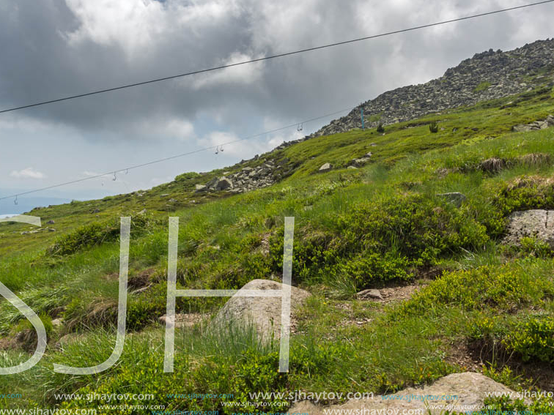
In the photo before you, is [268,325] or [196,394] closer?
[196,394]

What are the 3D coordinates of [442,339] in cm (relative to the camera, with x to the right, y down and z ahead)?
(222, 176, 403)

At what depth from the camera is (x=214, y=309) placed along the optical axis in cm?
649

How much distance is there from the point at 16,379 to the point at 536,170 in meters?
11.8

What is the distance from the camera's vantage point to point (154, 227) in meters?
12.5

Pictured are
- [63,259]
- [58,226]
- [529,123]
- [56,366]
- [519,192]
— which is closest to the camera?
[56,366]

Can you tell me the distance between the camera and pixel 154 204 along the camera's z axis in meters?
56.9

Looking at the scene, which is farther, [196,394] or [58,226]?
[58,226]

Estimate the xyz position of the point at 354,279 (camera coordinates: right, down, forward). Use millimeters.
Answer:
(1671, 1556, 6592)

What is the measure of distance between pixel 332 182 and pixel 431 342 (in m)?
10.9

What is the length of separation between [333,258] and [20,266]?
38.2 feet

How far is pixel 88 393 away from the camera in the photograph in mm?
3767

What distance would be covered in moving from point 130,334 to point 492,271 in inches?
239

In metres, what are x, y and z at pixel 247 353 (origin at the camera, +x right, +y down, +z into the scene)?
(-0.36, 1.83, 3.94)

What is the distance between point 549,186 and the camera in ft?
23.6

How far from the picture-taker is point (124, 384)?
12.4 feet

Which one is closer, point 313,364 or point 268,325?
point 313,364

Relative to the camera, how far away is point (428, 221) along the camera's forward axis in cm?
723

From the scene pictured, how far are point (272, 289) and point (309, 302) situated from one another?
0.78 meters

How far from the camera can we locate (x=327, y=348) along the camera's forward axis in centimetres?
402

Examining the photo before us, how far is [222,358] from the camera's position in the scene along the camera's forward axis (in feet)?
12.8

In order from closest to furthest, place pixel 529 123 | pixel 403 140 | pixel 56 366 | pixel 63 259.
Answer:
pixel 56 366 < pixel 63 259 < pixel 529 123 < pixel 403 140

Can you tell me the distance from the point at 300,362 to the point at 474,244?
199 inches
